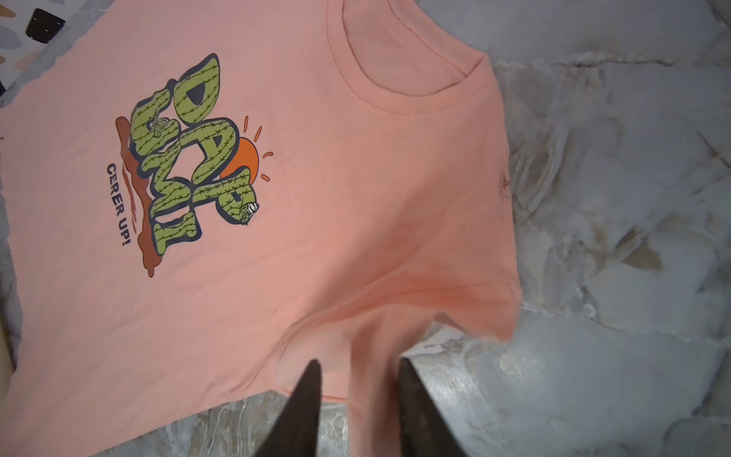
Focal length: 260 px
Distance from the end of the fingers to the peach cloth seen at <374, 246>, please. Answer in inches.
About 5.3 inches

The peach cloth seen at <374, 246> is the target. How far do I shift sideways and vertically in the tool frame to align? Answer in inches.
0.6 inches right, then 1.1 inches down

